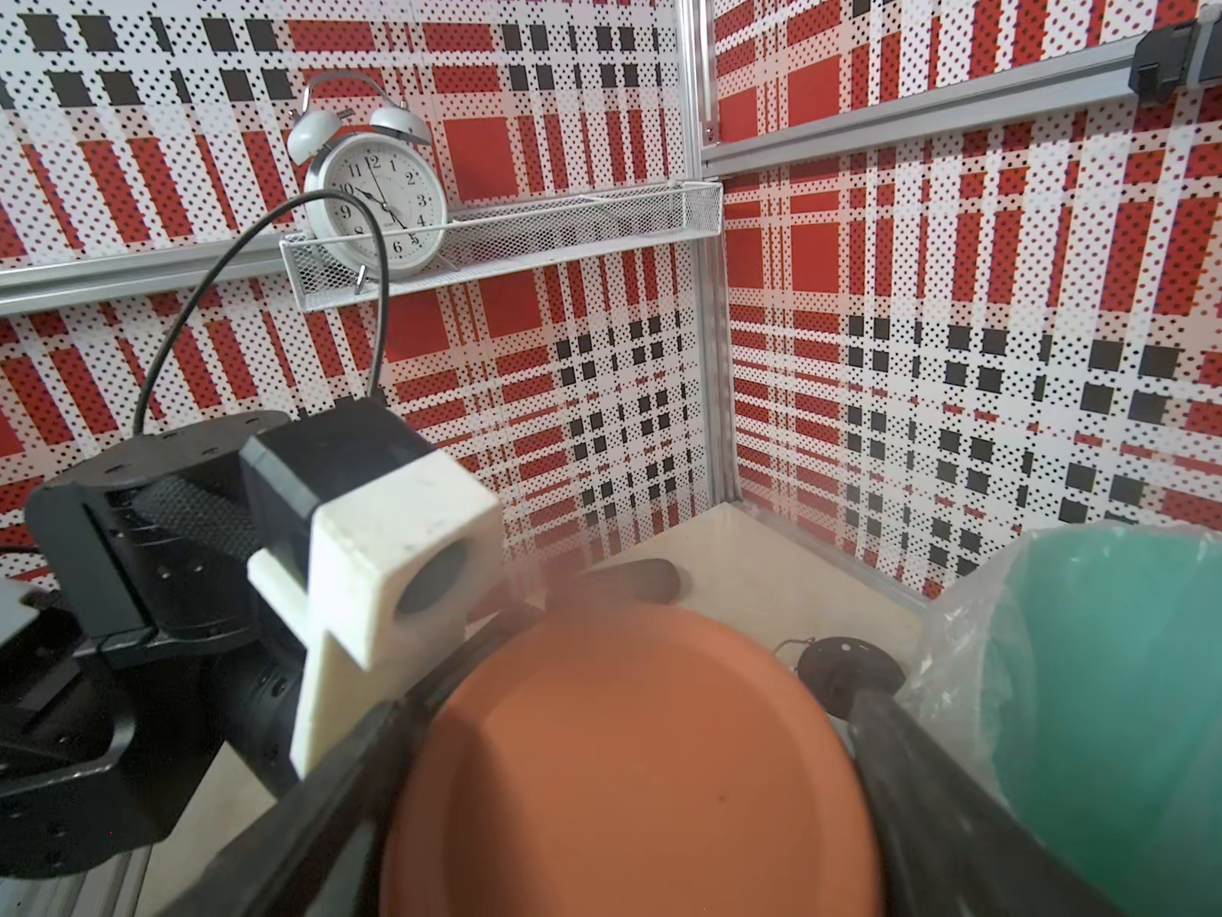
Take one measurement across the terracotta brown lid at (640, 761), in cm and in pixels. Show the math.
Real size ≈ 7.2 cm
Edge pixels: (416, 761), (851, 761)
Apparent size = 851 - 416 = 435 px
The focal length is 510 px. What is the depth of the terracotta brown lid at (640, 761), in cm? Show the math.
Distance from the camera = focal length × real size / apparent size = 510 × 7.2 / 435 = 8.4 cm
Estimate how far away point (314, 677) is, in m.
0.109
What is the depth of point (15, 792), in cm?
15.5
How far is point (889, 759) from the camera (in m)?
0.082
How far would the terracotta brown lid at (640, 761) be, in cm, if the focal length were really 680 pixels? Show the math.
Distance from the camera = focal length × real size / apparent size = 680 × 7.2 / 435 = 11.3 cm
